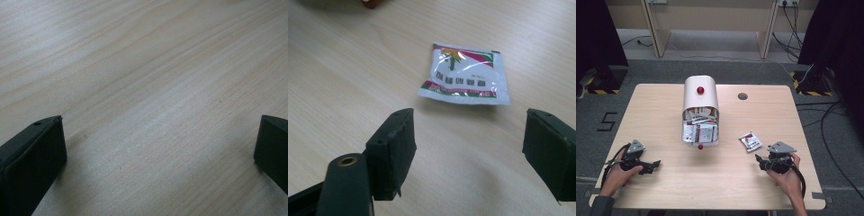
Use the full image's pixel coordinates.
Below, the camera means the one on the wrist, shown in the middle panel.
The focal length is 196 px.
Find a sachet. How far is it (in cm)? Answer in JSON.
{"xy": [465, 76], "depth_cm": 16.6}
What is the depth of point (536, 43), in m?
0.22
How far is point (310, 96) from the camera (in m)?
0.15
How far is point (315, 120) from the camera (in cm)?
14.4
